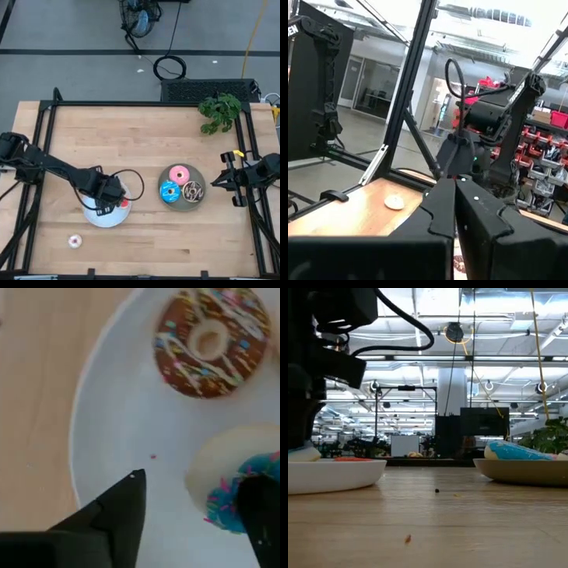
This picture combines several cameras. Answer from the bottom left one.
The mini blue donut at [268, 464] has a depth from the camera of 8.7 centimeters.
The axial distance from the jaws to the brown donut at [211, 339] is 1.0 centimeters.
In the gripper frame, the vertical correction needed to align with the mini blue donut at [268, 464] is 1.5 centimeters up.
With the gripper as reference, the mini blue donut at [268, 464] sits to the right.
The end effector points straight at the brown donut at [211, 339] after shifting 0.8 centimeters to the right and 5.5 centimeters up.
